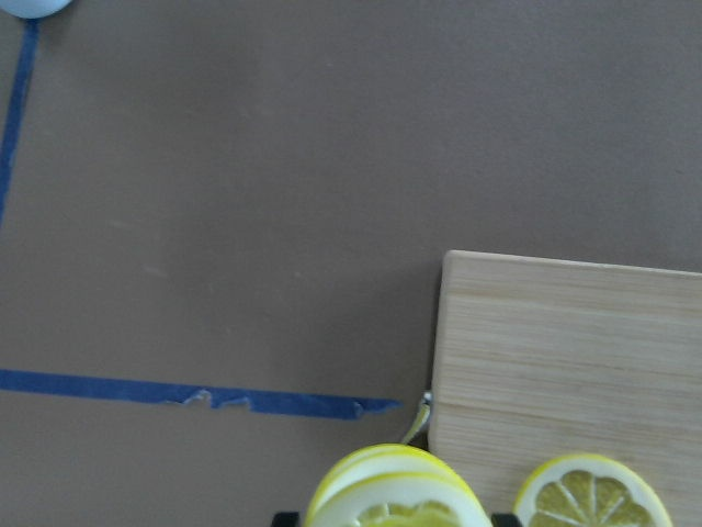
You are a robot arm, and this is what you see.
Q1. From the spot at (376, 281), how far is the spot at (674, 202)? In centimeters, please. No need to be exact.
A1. 14

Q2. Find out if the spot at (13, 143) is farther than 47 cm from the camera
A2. nope

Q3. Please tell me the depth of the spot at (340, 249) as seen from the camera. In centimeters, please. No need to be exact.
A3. 24

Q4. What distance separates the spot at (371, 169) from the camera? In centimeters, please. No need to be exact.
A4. 25

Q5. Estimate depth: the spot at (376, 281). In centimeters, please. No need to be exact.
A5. 24

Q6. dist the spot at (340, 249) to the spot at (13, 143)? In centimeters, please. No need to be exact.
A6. 19

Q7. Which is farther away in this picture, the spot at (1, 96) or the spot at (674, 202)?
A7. spot at (1, 96)

